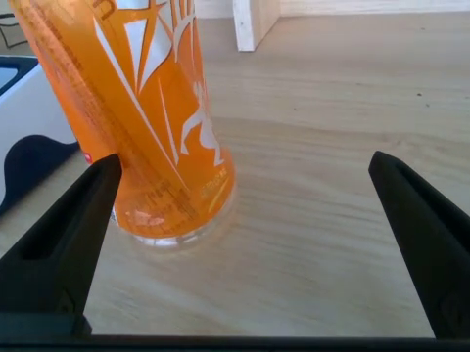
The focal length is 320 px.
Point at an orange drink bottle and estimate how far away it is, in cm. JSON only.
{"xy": [116, 47], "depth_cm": 9.6}
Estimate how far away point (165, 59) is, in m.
0.104
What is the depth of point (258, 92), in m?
0.266
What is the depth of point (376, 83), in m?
0.248
